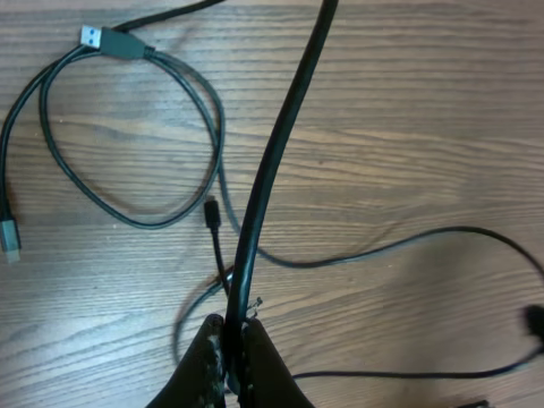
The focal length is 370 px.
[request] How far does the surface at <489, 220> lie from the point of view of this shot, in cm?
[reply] Approximately 45.2 centimetres.
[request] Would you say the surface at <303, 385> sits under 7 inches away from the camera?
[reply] no
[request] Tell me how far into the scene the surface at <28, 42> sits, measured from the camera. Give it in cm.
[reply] Roughly 22.8 centimetres.
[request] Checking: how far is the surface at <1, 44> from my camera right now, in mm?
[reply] 223 millimetres or so.
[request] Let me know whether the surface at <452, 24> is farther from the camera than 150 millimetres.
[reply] yes
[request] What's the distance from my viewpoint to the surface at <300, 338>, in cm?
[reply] Maybe 38.7 centimetres.
